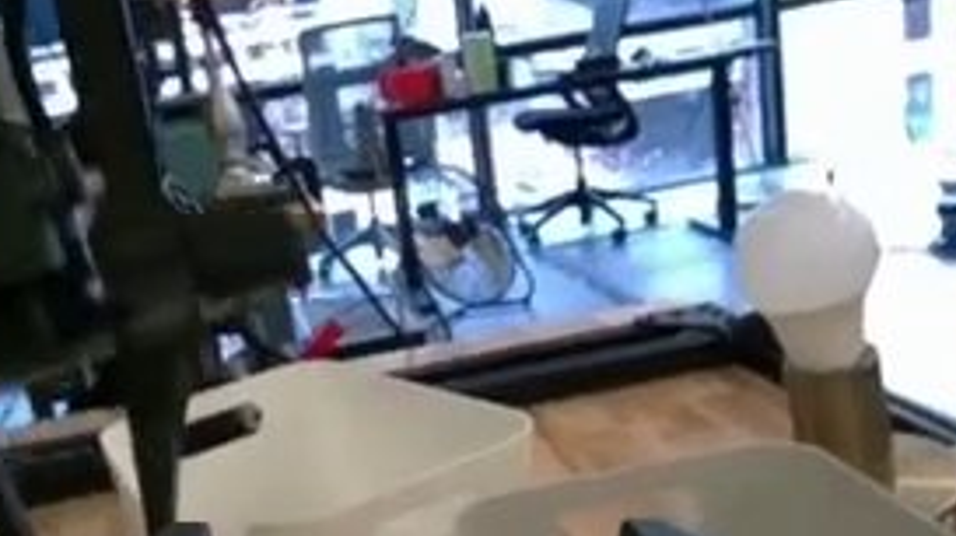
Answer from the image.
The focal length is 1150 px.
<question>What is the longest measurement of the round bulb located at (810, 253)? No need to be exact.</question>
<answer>around 3 inches</answer>
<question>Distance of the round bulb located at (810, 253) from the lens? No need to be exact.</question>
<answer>Estimated at 18 inches.</answer>
